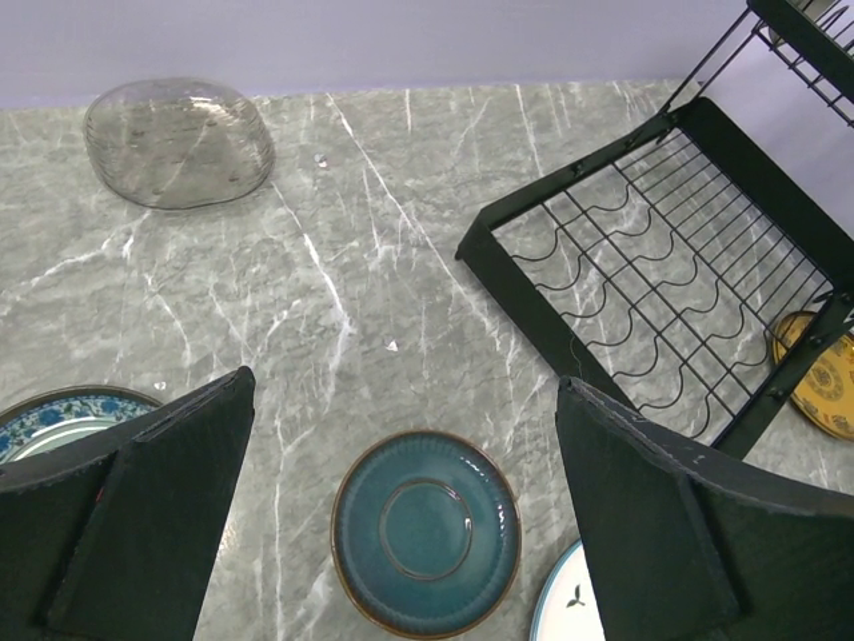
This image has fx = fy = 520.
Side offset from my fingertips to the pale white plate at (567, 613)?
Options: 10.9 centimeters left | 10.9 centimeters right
10.9 centimeters right
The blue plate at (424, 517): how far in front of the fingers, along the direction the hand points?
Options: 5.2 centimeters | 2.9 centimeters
5.2 centimeters
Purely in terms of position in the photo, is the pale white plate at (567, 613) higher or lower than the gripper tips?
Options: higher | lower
lower
